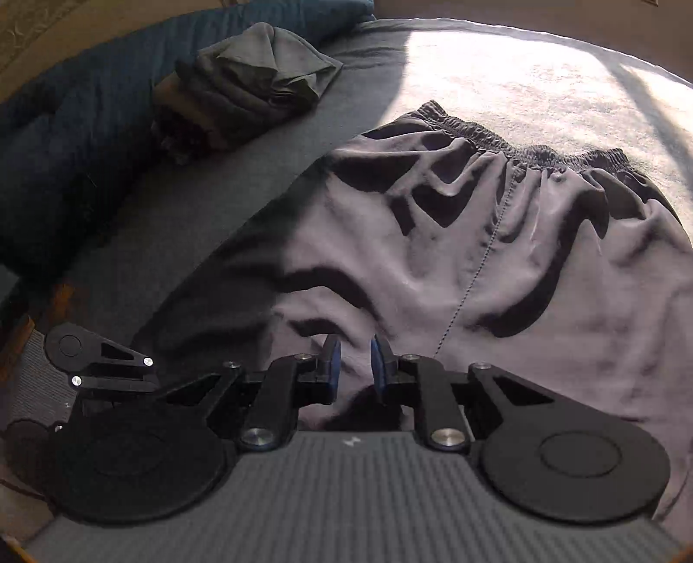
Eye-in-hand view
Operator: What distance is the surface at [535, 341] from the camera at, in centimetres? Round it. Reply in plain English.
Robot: Approximately 21 centimeters.
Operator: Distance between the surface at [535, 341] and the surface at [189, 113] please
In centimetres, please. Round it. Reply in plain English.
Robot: Somewhere around 61 centimeters.
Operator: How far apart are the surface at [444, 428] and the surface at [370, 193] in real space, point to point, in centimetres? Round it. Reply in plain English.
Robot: That's roughly 28 centimeters.
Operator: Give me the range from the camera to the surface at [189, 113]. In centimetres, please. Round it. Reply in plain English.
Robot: Roughly 48 centimeters.
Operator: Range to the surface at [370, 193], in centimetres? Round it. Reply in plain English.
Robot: Its depth is about 32 centimeters.
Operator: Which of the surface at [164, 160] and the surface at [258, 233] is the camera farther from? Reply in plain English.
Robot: The surface at [164, 160] sits farther back.
